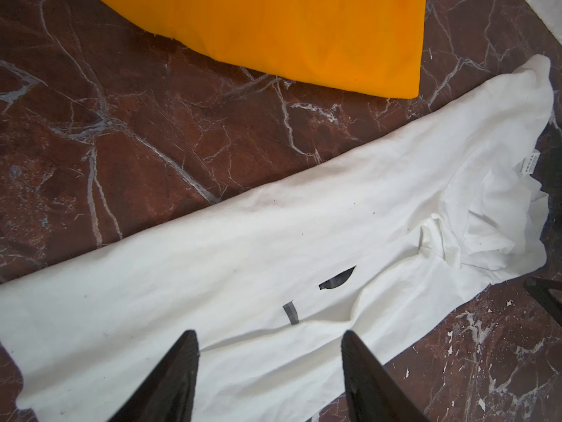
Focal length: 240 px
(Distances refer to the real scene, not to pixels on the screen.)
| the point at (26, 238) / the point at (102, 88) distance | 4.7 inches |
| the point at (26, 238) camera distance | 6.6 inches |
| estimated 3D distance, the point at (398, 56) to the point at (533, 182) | 12.9 inches |
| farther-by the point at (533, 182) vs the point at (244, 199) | 6.2 inches |
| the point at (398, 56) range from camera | 9.3 inches |
